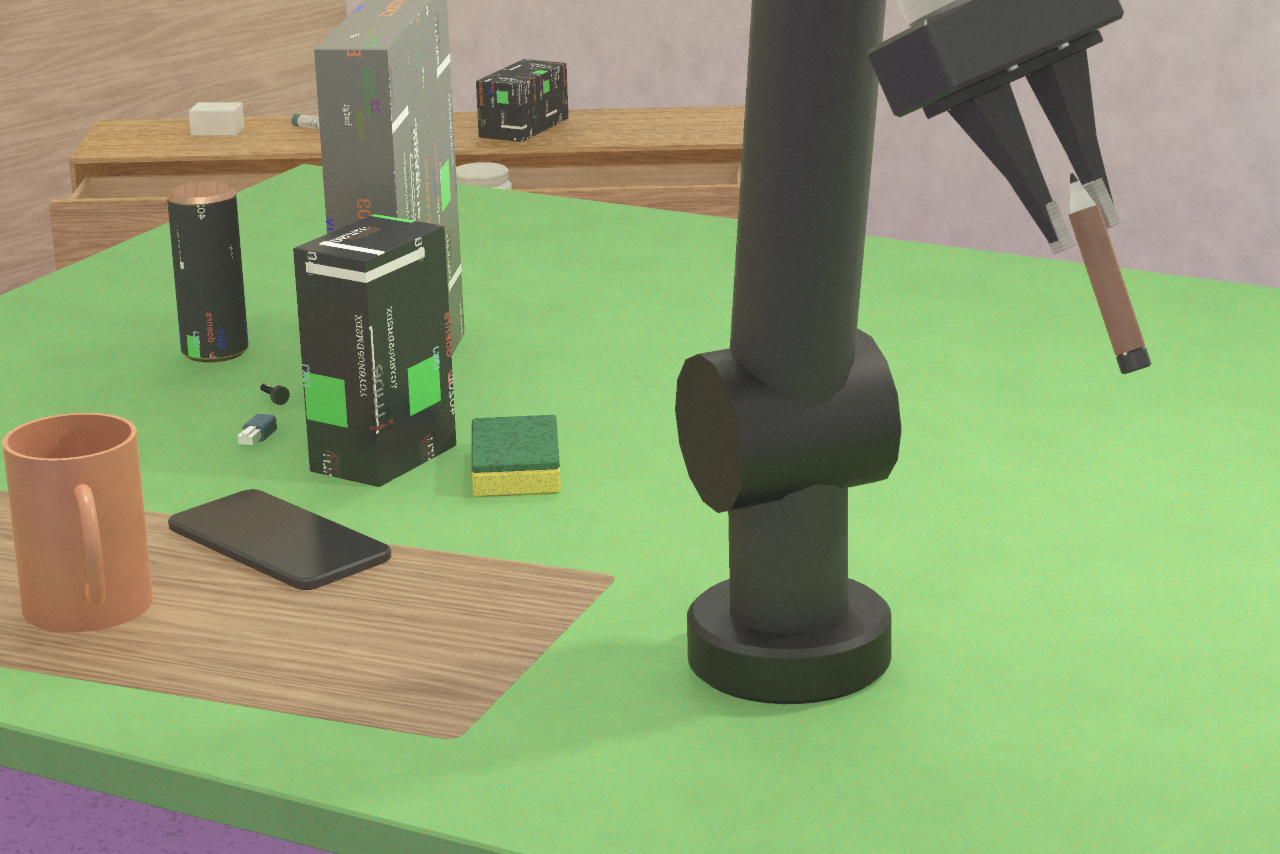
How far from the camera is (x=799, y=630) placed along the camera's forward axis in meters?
1.646

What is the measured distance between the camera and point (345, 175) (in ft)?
6.594

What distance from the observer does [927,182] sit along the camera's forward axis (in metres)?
4.618

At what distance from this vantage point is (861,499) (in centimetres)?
192.4

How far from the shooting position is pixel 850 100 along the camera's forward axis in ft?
4.935

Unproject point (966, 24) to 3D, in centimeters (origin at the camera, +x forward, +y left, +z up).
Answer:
(125.1, -14.4, 17.7)

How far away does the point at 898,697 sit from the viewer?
1.643m

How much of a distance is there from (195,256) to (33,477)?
19.38 inches

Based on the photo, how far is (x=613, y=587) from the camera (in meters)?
1.800

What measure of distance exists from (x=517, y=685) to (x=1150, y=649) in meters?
0.377

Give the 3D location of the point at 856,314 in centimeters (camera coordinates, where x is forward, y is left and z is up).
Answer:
(159.2, -12.1, 6.3)

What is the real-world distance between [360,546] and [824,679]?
0.369 metres

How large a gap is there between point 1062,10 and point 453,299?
3.288 feet

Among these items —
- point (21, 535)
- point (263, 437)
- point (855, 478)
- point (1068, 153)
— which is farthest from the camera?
point (263, 437)

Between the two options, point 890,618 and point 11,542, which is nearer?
point 890,618

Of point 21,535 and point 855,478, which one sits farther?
point 21,535

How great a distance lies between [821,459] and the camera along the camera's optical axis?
5.254ft
